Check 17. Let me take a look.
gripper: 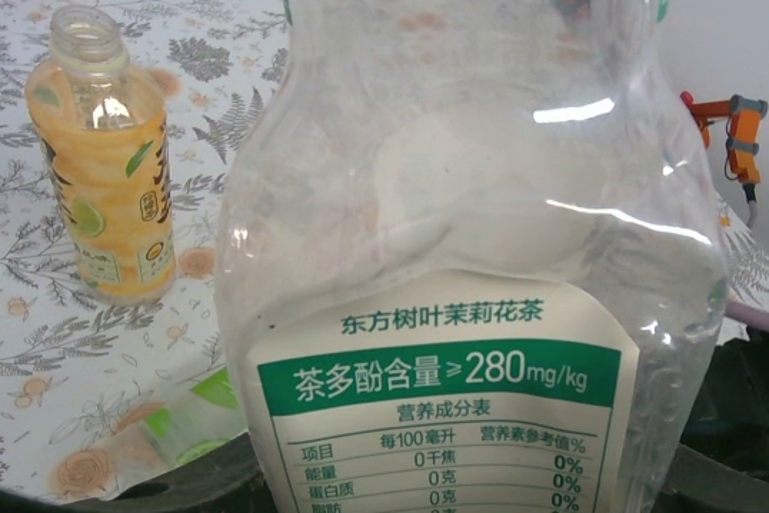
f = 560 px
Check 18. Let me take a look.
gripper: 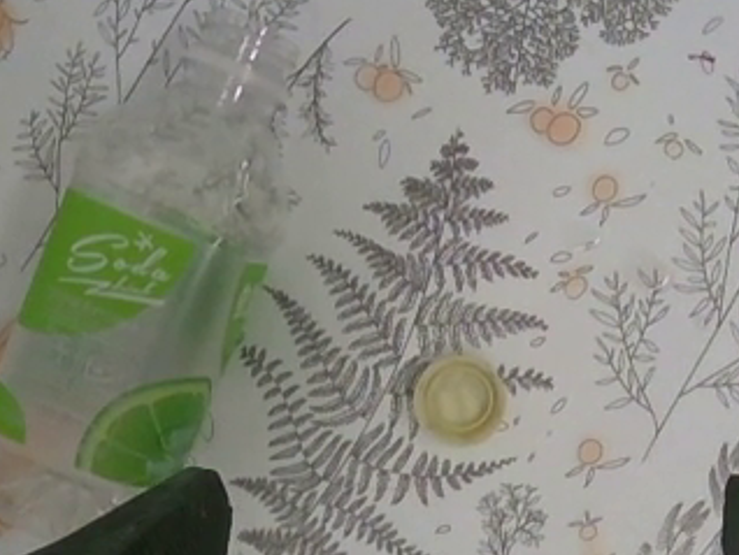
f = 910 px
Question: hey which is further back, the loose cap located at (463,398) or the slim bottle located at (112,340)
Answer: the loose cap

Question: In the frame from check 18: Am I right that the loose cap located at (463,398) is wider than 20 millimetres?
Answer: yep

